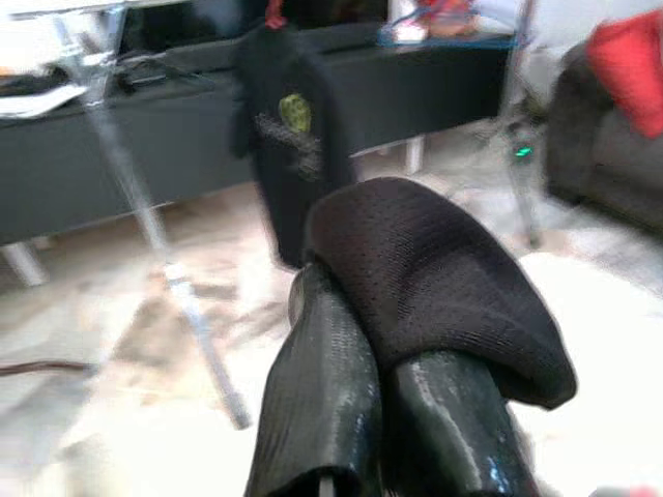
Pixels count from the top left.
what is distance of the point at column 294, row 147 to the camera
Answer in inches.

Approximately 32.5 inches.

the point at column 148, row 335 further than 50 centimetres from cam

Yes.

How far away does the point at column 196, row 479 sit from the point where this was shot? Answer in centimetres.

Approximately 82.1 centimetres.

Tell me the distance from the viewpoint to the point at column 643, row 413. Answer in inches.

Approximately 33.9 inches.

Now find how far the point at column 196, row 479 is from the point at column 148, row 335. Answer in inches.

Approximately 16.4 inches.

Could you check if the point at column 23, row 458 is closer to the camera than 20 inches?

No.

